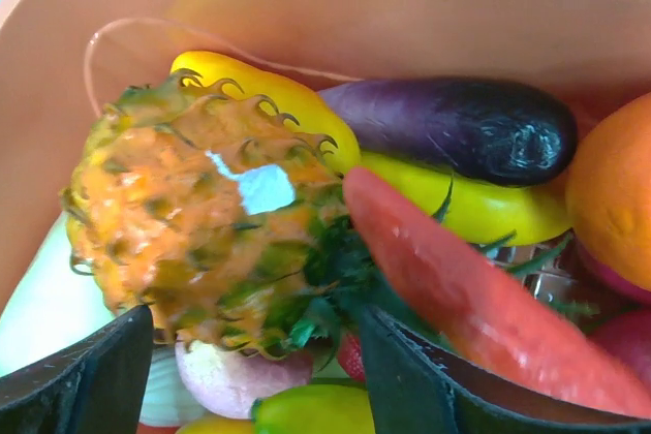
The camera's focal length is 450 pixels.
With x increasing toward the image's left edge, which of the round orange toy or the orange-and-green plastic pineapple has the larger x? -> the orange-and-green plastic pineapple
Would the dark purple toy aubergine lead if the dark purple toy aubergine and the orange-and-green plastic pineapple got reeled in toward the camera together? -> no
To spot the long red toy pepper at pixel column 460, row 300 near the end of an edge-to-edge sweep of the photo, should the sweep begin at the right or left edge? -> left
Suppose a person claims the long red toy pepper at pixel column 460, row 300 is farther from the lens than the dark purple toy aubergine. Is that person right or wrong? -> wrong
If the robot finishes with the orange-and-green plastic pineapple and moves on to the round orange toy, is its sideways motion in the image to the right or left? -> right
